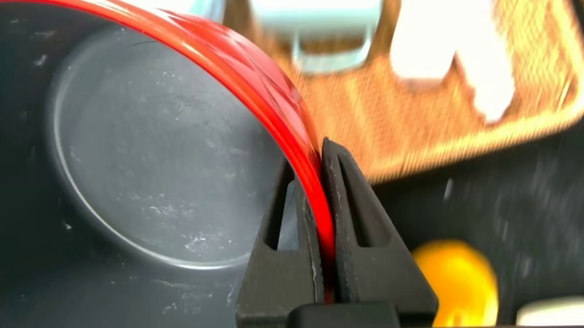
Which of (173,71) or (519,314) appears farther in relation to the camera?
(519,314)

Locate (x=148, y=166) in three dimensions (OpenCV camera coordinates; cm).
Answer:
(-7.5, 0.1, 16.1)

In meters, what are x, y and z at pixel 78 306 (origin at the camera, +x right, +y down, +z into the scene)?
(-0.105, 0.070, 0.150)

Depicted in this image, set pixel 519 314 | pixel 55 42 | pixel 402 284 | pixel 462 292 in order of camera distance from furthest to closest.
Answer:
pixel 519 314, pixel 462 292, pixel 55 42, pixel 402 284

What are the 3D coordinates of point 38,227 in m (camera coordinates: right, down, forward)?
(-0.129, 0.032, 0.155)

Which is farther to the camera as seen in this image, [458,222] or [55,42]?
[458,222]

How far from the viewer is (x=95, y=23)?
0.13m

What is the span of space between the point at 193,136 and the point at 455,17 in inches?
9.65

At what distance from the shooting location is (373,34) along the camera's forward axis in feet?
0.89

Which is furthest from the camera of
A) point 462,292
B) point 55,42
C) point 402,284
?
point 462,292

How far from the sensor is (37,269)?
0.15m

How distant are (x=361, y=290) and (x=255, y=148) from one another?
0.296ft

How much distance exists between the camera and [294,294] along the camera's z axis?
0.07 metres

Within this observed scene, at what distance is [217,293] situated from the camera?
0.17 m

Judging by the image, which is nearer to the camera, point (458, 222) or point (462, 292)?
point (462, 292)

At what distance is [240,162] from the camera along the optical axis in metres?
0.15

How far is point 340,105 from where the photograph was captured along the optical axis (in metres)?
0.29

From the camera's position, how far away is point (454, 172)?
0.28 m

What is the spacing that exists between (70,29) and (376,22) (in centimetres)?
21.2

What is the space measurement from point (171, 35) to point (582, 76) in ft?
0.89

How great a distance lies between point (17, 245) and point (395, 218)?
26.3 centimetres

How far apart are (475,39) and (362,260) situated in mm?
263

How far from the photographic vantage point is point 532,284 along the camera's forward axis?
0.865 feet
